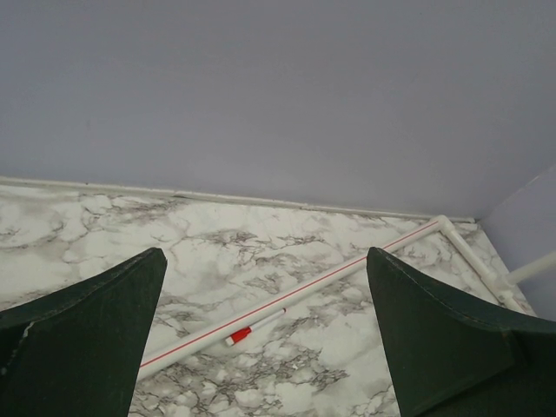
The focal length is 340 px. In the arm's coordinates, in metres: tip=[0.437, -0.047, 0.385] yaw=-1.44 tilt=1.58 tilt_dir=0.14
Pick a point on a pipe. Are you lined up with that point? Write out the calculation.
Pipe: pixel (197, 340)
Spot straight below the gripper: (162, 413)
Offset right in the image ≈ 0.025 m
Offset up in the image ≈ 0.084 m
Image right, in the arm's axes = (cos(yaw), sin(yaw)) = (cos(-1.44), sin(-1.44)) = (0.130, -0.991)
Image up, in the arm's axes = (-sin(yaw), cos(yaw)) = (0.991, 0.130)
Move = offset right * image right + offset up * image up = 0.025 * (0.130, -0.991) + 0.084 * (0.991, 0.130) = (0.086, -0.014) m
Goal = tip + move = (0.437, -0.047) + (0.086, -0.014) = (0.523, -0.061) m
Length of the move = sqrt(0.086^2 + (-0.014)^2) = 0.087 m
Lined up (within 0.02 m)? 0.087 >= 0.02, so no
